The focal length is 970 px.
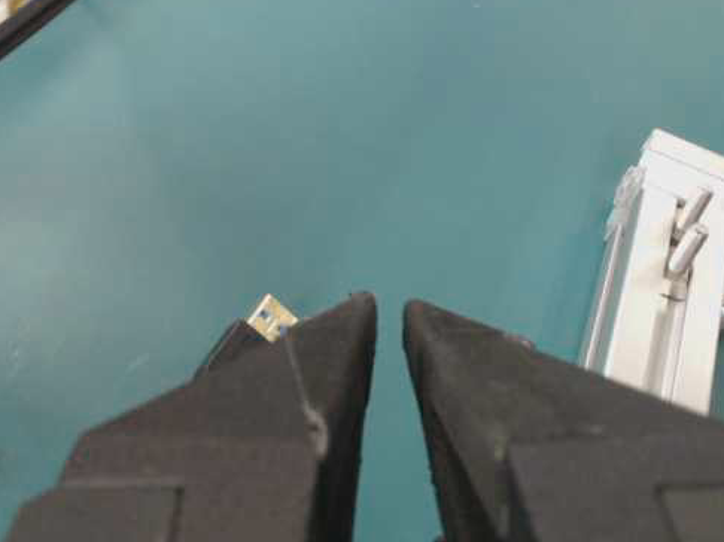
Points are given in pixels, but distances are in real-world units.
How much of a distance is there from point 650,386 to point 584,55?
17.2 centimetres

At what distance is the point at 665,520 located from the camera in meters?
0.070

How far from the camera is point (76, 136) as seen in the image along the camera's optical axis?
294 mm

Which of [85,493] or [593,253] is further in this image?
[593,253]

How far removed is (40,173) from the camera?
28.2cm

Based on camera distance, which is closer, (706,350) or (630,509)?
(630,509)

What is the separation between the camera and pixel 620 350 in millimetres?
255

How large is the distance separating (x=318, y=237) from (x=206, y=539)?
224mm

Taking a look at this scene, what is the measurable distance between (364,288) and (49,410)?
94 mm

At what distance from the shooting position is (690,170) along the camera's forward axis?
0.307m

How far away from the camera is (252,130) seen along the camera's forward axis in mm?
313

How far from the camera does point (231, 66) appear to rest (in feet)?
1.083

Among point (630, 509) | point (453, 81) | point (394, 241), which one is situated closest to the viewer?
point (630, 509)

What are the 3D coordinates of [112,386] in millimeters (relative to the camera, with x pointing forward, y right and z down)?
(243, -63, 29)

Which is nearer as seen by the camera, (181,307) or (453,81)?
(181,307)

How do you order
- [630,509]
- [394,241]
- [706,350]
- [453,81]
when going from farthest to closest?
[453,81], [394,241], [706,350], [630,509]

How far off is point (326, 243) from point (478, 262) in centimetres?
4.8

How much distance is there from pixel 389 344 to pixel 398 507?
4.9 cm

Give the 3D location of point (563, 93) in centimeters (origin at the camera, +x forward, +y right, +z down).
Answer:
(36.2, 7.5, -6.6)

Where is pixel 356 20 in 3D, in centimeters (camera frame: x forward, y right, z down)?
(36.2, -0.2, -9.4)

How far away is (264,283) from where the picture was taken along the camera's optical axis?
0.902 feet

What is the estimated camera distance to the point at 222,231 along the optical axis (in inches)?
11.15

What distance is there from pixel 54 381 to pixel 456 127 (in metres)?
0.164
